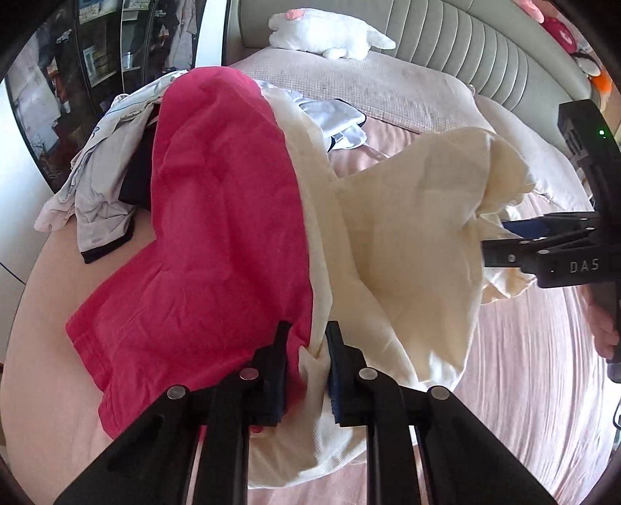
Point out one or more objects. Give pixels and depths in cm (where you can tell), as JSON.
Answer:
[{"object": "bed", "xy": [543, 369]}, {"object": "pink panel", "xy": [217, 218], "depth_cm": 14.7}, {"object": "garment", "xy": [388, 233], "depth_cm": 13.9}]

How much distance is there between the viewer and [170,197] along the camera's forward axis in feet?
0.534

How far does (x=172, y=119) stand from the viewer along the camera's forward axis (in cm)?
14.6

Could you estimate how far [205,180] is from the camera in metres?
0.152

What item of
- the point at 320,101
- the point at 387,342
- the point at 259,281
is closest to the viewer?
the point at 387,342

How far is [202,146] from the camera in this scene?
5.85 inches

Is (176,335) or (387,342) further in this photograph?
(176,335)

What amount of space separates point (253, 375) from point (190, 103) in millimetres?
195

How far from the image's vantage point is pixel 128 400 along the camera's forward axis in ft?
0.401

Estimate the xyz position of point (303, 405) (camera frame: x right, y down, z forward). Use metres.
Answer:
(-0.001, 0.056, 0.083)

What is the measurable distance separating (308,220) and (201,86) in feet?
0.506

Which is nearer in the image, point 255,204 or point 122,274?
point 255,204

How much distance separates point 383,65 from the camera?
1.446 feet

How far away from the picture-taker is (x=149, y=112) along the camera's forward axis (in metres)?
0.169

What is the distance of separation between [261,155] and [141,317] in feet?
0.488

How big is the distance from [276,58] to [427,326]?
0.568 metres

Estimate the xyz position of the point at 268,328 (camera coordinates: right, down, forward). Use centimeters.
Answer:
(-2.3, 3.8, 13.7)

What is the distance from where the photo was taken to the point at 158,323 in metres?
0.150
